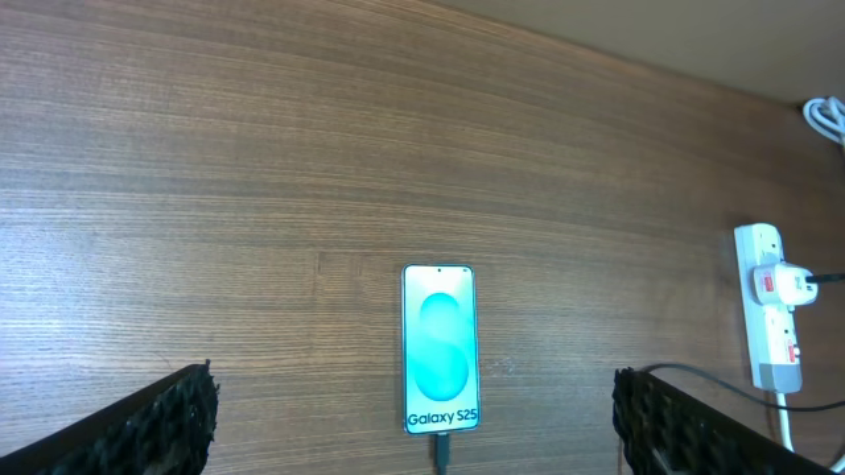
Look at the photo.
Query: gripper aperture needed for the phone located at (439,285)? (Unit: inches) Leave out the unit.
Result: 2.7
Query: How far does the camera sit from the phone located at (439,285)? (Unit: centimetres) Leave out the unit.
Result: 39.4
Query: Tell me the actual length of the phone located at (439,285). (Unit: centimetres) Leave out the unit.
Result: 14.5
